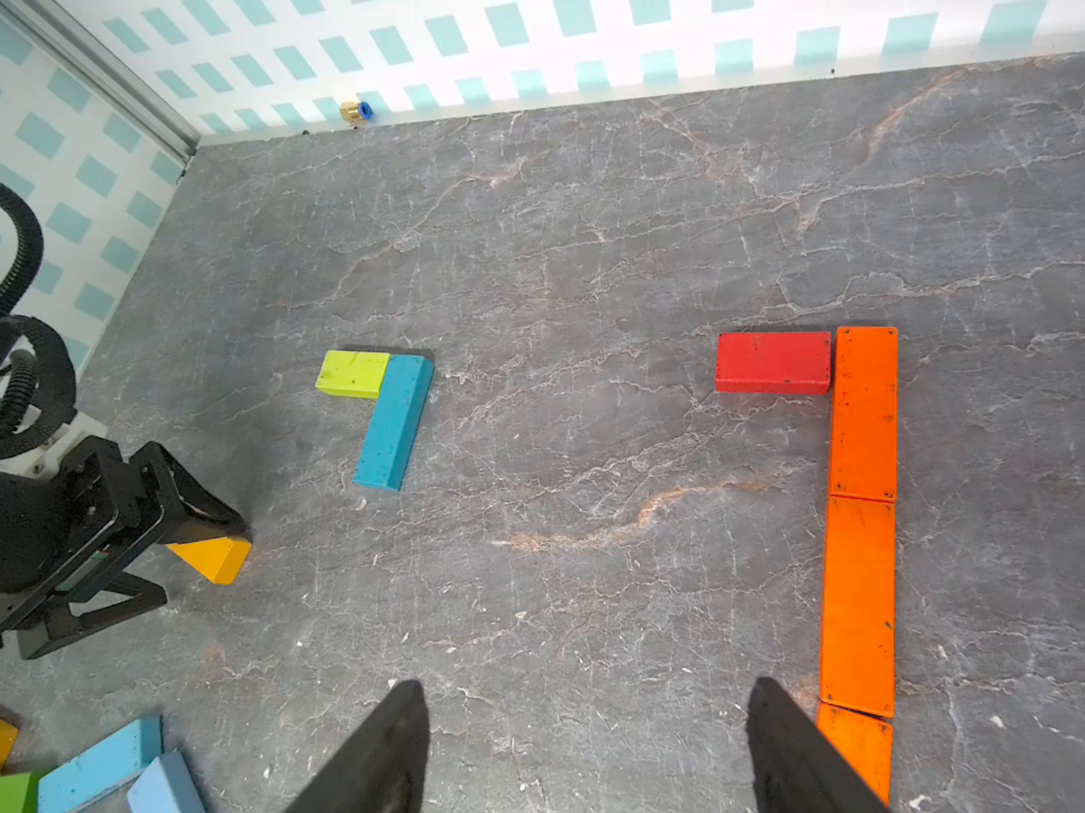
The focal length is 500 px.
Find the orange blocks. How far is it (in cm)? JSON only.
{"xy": [863, 412], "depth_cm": 25.8}
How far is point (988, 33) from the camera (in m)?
0.34
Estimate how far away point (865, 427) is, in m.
0.26
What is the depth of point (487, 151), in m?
0.43
